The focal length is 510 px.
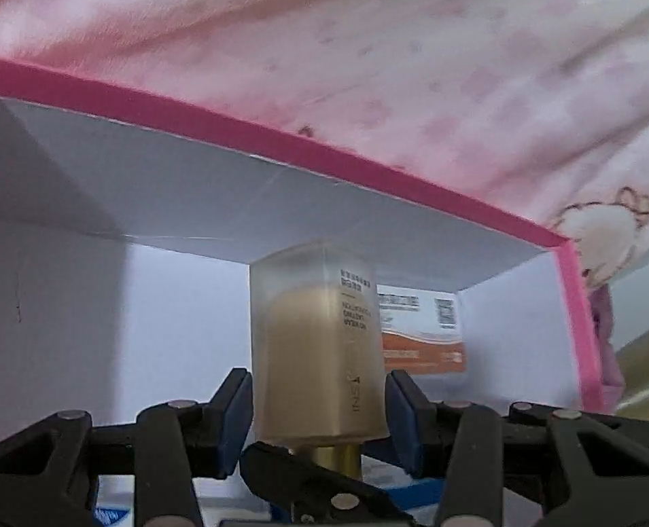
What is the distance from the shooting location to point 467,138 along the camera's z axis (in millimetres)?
244

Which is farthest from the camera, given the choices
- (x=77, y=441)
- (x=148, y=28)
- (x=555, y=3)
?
(x=555, y=3)

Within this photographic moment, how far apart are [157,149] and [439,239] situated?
5.50 inches

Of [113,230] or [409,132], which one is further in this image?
[409,132]

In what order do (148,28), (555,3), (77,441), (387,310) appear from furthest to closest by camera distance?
(387,310) > (555,3) > (148,28) > (77,441)

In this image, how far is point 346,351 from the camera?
0.15 m

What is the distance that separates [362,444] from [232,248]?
0.407 ft

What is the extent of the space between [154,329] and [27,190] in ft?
0.28

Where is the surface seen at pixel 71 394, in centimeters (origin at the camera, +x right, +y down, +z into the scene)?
(-10.8, 5.6, 19.3)

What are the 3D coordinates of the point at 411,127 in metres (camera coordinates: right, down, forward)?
(0.042, -0.066, 0.239)

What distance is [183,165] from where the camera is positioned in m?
0.17

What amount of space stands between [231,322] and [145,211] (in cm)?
7.2

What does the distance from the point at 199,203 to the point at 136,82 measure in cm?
6.0

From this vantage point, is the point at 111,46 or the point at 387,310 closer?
the point at 111,46

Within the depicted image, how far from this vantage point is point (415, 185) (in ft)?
0.65

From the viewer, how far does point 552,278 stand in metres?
0.25

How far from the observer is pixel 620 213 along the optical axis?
29.4 centimetres

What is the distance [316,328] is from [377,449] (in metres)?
0.04

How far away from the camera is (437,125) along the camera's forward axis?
23.8 cm

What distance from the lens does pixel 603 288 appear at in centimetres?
44.0

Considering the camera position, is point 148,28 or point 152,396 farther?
point 152,396

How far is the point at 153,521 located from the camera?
0.06 m

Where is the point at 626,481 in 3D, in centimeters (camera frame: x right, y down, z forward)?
(4.7, 3.4, 6.4)
